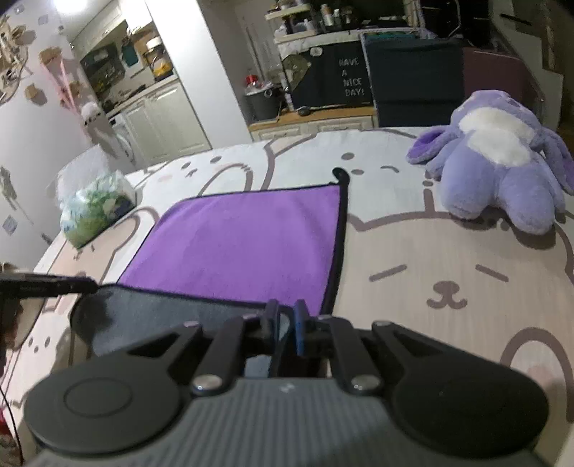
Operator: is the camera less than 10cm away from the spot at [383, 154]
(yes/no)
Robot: No.
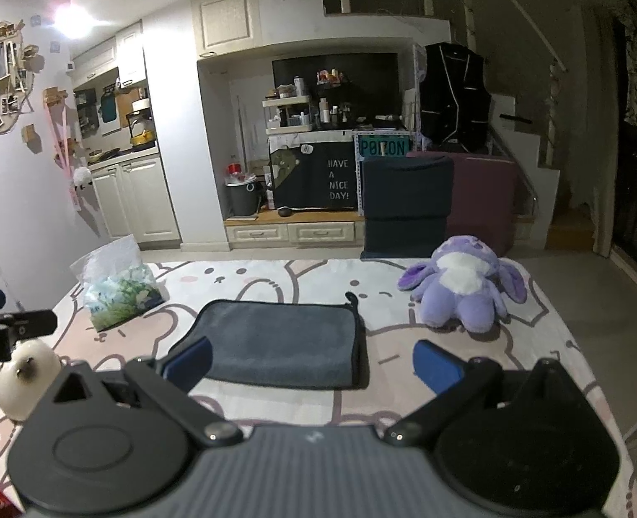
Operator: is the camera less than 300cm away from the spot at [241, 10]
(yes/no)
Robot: Yes.
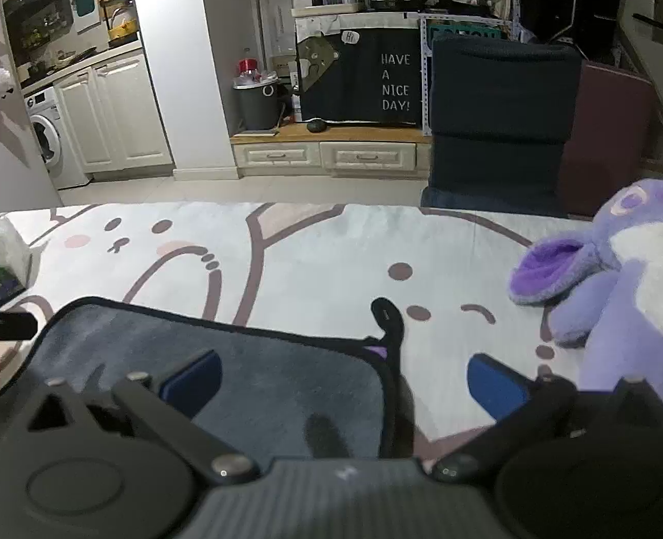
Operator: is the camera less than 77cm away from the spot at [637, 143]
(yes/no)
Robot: No.
